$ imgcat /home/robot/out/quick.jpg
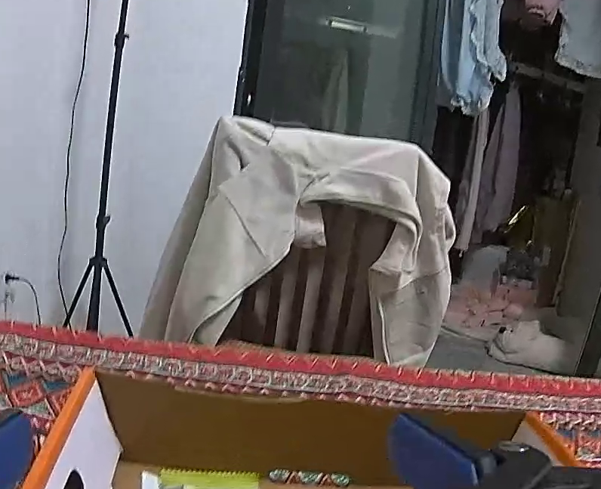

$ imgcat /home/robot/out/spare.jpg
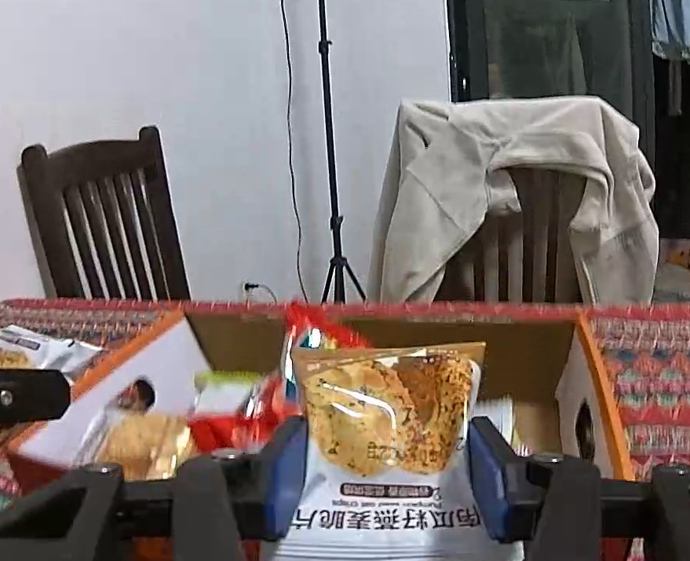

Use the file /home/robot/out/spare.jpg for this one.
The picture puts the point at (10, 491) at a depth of 1.2 feet.
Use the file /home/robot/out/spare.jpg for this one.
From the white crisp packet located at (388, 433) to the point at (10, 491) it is 1.1 feet.
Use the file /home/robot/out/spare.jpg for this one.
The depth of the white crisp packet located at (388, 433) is 0.5 feet.
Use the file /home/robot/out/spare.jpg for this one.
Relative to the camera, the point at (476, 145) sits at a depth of 3.6 feet.
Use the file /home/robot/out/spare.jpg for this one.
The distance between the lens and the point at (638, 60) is 5.5 feet.
